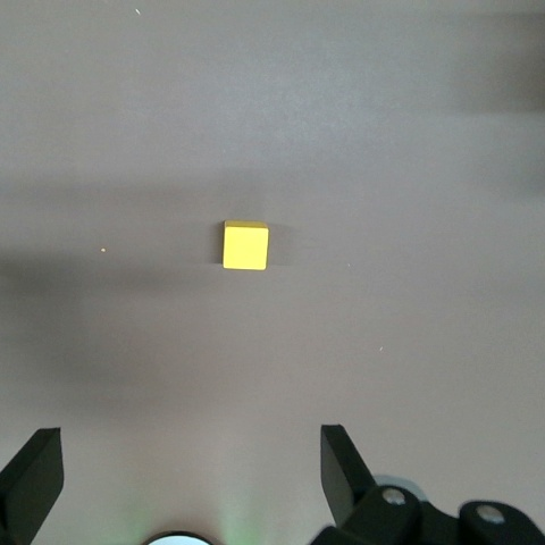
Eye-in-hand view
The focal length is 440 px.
**Question:** To aim the TCP right at the yellow cube, is that up or down in the image?
**Answer:** up

**Question:** By how much should the gripper move forward to bring its tips level with the yellow cube? Answer in mm.
**Answer:** 347 millimetres

**Question:** Does the yellow cube lie left or right of the jaws?
**Answer:** right

